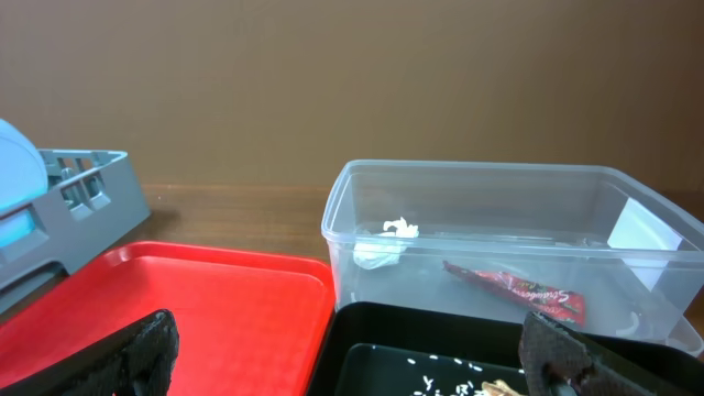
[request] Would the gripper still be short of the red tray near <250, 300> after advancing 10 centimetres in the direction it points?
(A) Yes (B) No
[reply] (A)
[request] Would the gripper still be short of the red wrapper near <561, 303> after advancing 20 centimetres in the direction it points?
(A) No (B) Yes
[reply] (A)
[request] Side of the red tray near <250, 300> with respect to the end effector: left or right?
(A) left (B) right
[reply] (A)
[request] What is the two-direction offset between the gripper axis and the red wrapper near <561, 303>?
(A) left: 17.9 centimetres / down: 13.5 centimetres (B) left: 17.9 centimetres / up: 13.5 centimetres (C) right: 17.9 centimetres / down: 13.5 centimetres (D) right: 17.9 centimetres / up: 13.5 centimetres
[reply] (C)
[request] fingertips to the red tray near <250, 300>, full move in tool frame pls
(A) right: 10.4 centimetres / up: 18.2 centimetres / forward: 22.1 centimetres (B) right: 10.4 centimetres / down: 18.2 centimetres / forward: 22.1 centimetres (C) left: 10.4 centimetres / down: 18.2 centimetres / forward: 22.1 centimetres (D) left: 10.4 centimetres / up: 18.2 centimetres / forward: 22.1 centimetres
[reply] (C)
